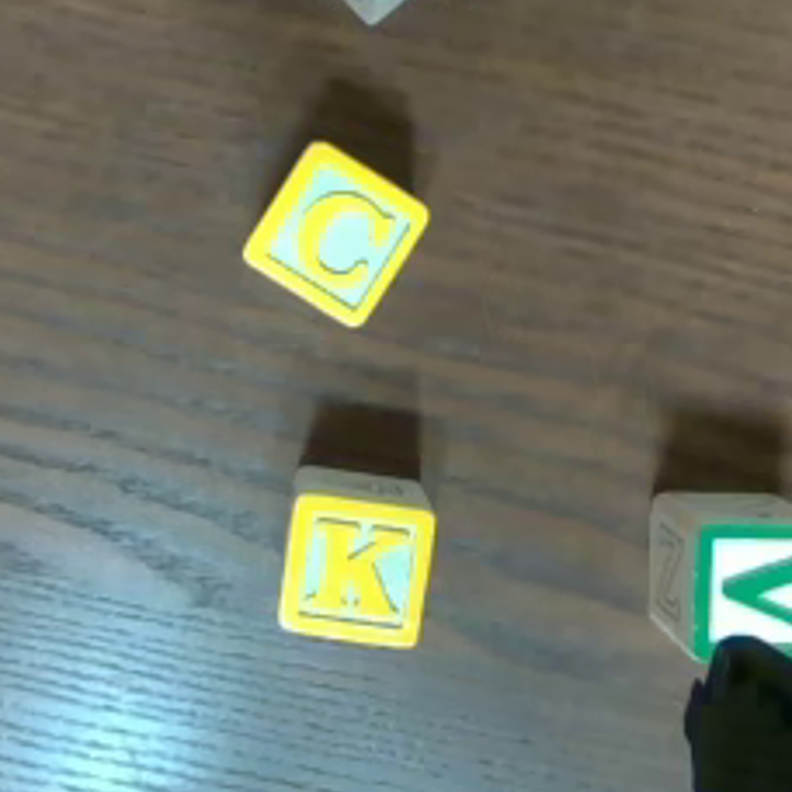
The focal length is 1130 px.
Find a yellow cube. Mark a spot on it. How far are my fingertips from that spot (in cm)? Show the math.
Where the fingertips would meet: pixel (254, 703), depth ≈ 9.5 cm
Yellow cube: pixel (345, 220), depth ≈ 23.5 cm
Forward = object depth - fingertip depth = 23.5 - 9.5 = 14.0 cm
Right of the fingertips ≈ 1.7 cm
Down from the fingertips ≈ -5.1 cm
Total distance = √(forward² + right² + down²) = √(14.0² + 1.7² + (-5.1)²) = 15.0 cm
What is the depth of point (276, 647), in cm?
27.1
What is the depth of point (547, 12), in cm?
26.3
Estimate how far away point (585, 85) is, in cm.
26.3
